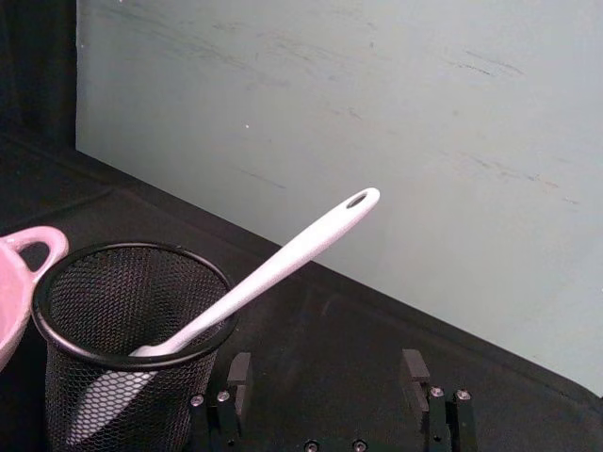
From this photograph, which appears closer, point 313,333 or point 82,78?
point 313,333

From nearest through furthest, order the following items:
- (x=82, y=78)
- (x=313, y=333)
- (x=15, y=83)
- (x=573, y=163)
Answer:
(x=313, y=333), (x=573, y=163), (x=15, y=83), (x=82, y=78)

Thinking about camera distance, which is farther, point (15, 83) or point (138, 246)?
point (15, 83)

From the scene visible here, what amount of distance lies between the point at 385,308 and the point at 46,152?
1.498ft

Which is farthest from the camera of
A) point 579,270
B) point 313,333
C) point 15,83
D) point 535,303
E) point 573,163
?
point 15,83

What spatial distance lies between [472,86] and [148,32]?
618 millimetres

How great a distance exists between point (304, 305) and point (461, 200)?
1.399 ft

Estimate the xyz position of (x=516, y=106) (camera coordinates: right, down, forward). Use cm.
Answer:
(34.5, -19.1, 58.7)

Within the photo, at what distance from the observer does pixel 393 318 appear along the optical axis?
395mm

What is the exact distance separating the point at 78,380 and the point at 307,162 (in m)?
0.611

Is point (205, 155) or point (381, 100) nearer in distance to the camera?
point (381, 100)

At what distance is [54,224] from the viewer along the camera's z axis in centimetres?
35.7

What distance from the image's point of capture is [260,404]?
274mm

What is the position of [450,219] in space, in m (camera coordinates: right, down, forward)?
(0.276, -0.012, 0.682)

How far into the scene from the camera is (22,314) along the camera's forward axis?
196 millimetres

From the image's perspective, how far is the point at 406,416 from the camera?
0.299 m

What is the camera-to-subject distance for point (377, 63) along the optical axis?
2.054ft

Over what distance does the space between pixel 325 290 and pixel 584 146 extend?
49.6cm

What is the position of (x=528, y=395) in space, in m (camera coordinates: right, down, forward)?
(0.222, 0.166, 0.359)

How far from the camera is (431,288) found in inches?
29.32

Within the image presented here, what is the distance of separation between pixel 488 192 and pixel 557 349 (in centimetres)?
35.0

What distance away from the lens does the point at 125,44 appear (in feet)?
2.486

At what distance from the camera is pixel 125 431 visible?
0.172m
